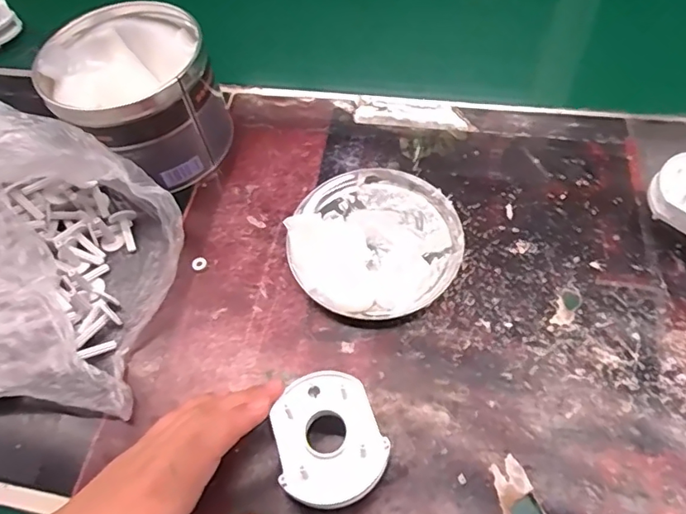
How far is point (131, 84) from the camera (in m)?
0.398
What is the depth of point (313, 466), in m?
0.302
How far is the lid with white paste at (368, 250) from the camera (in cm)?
40.3
